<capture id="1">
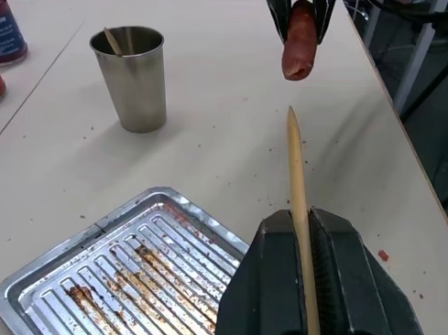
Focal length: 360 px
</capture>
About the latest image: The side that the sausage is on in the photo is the right.
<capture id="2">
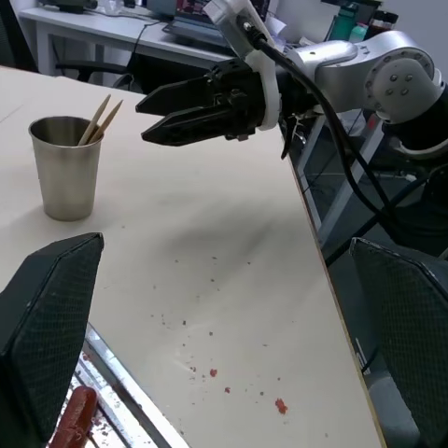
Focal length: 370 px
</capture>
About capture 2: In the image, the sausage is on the left.
